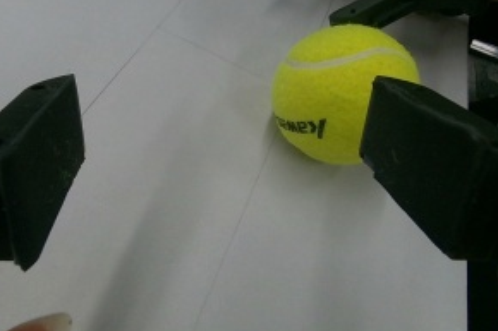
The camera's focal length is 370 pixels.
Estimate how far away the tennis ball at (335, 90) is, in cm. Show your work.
True size ≈ 6.2 cm
Edge pixels: (295, 146), (379, 31)
Size in the image = √((379 - 295)² + (146 - 31)²) = 142 px
Depth = focal length · true size / size in the image = 370 · 6.2 / 142 = 16.2 cm
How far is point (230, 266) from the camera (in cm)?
16.0
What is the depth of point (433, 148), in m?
0.080
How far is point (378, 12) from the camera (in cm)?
20.0
